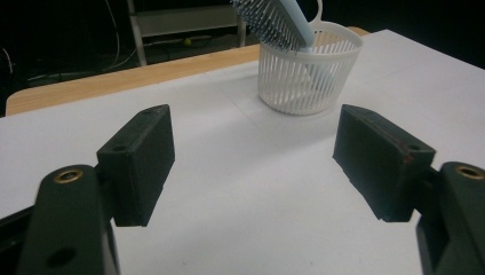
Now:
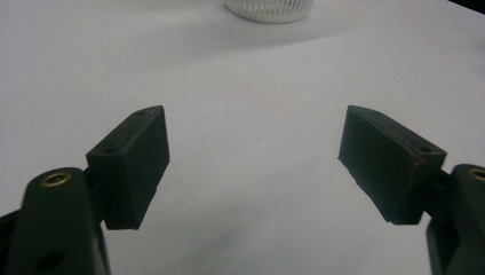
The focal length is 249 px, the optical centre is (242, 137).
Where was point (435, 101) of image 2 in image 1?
hidden
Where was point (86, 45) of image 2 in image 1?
hidden
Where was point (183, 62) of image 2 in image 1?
[233, 174]
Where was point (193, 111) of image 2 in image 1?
[251, 235]
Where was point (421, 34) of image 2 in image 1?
[445, 109]
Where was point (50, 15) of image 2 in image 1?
[116, 128]
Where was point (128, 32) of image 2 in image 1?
[181, 141]
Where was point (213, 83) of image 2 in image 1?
[262, 197]
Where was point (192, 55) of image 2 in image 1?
[240, 164]
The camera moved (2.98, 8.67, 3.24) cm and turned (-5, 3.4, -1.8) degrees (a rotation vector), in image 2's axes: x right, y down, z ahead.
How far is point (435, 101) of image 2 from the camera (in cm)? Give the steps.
Same point in image 1: hidden, so can't triangulate
Estimated depth ≈ 25.7 cm
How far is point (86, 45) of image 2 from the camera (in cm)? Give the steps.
Same point in image 1: hidden, so can't triangulate
Estimated depth ≈ 23.3 cm
